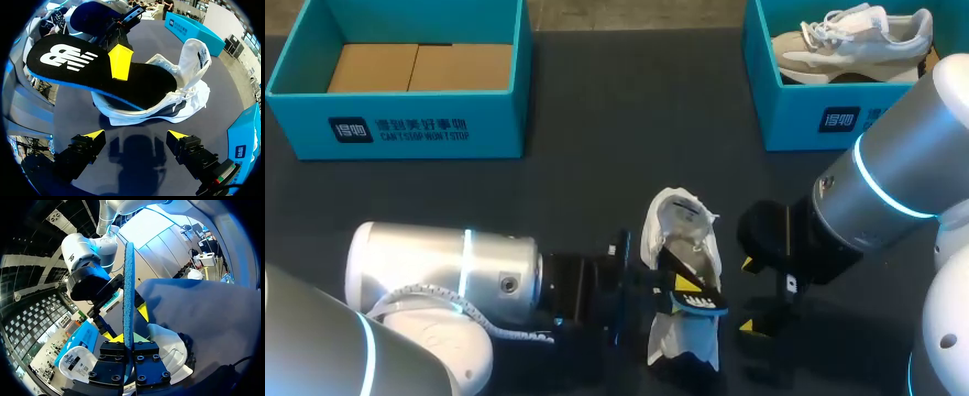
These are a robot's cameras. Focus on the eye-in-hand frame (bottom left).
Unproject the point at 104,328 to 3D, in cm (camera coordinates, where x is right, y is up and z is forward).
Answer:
(-5.8, -6.5, 18.5)

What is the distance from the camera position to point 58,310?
5594 mm

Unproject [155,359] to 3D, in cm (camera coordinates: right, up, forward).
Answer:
(2.2, -5.1, 5.9)

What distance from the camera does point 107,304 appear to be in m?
1.707

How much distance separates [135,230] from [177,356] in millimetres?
1971

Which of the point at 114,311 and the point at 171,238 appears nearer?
the point at 114,311

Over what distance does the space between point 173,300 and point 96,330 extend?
59.8cm

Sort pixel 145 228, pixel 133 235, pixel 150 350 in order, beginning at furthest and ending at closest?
pixel 133 235, pixel 145 228, pixel 150 350

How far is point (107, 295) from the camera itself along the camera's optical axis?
0.189m

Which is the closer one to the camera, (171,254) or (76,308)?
(171,254)

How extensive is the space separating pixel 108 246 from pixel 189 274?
67.42 inches

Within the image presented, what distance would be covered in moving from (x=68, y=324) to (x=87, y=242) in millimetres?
3538

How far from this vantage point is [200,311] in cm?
17.7

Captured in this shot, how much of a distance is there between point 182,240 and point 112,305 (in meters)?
2.732

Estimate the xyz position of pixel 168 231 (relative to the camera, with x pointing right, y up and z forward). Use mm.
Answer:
(1078, 1930, 1663)

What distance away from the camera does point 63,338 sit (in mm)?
4517

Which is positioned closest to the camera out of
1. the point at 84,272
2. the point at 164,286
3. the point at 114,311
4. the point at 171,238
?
the point at 84,272

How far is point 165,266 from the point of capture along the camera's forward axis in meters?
2.008

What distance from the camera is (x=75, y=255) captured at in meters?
0.169

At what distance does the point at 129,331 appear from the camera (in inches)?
2.94

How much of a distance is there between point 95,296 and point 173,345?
17.6cm

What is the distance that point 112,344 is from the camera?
8.0 cm

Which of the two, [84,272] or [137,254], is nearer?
[84,272]
